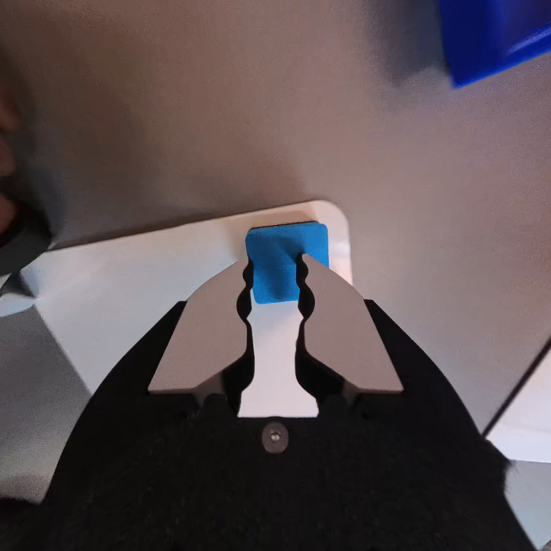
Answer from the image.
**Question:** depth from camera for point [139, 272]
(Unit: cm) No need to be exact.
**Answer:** Approximately 16 centimetres.

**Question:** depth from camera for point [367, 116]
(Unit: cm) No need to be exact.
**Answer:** Approximately 14 centimetres.

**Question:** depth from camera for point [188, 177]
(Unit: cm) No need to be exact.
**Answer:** Approximately 15 centimetres.

